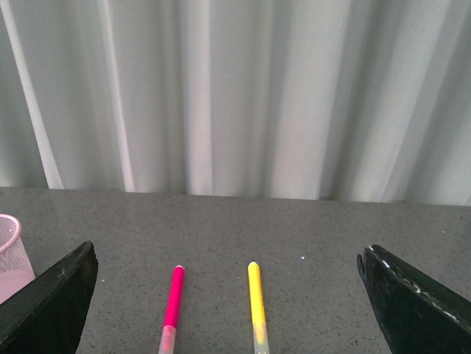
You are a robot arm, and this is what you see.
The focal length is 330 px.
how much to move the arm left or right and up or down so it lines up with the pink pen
left 39mm, down 271mm
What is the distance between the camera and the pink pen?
340mm
